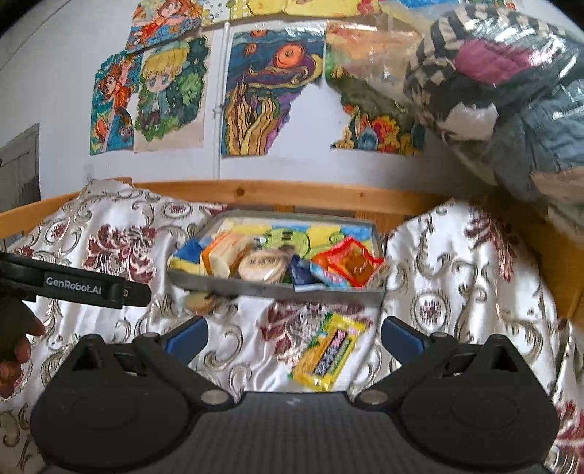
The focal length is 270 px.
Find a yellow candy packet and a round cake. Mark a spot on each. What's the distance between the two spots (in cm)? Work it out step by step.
Yellow candy packet: at (329, 352), depth ≈ 32.1 cm
Round cake: at (261, 266), depth ≈ 41.7 cm
Offset across the image ≈ 14.0 cm
Depth offset = 41.7 - 32.1 = 9.6 cm
Straight-line distance = sqrt(offset across the image^2 + depth offset^2) = sqrt(14.0^2 + 9.6^2) = 17.0 cm
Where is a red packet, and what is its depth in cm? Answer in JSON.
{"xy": [350, 263], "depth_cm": 45.8}
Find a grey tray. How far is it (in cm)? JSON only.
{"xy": [277, 290], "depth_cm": 38.6}
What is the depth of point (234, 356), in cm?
31.8
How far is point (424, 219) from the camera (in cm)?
49.1
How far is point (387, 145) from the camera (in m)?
0.603
